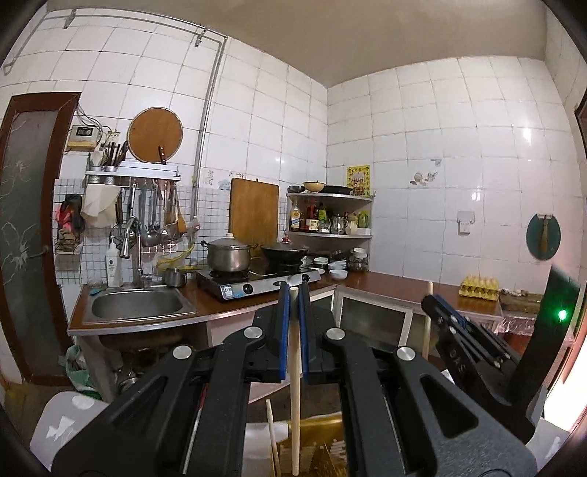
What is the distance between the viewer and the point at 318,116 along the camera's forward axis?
2.163m

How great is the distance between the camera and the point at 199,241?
1.387 m

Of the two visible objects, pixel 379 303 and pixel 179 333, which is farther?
pixel 379 303

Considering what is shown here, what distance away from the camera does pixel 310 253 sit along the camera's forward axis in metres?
2.085

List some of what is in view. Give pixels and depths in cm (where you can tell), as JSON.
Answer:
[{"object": "lidded pot", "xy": [229, 255], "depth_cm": 114.9}, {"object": "yellow utensil basket", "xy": [323, 444]}, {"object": "kitchen counter", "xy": [396, 290], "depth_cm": 135.7}, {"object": "gas stove", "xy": [257, 283], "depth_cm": 113.9}, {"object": "pale wooden chopstick", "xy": [294, 385]}, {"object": "wok", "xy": [285, 253], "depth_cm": 139.9}]

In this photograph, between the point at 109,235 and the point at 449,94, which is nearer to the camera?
the point at 109,235

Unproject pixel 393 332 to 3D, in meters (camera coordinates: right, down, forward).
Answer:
(0.613, 0.606, 1.206)

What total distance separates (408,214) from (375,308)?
2.788 ft

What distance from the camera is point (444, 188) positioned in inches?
57.47

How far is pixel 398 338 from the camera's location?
1169 millimetres

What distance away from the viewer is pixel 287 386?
127.3cm

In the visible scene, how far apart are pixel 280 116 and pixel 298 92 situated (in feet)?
1.378

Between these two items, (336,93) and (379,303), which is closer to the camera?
(379,303)

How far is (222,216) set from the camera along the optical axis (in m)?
1.510

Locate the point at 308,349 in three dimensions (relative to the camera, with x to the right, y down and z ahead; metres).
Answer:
(0.005, 0.040, 0.072)

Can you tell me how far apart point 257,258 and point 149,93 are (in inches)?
55.14

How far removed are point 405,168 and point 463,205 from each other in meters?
0.587

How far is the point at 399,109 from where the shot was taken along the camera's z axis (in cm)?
167.7
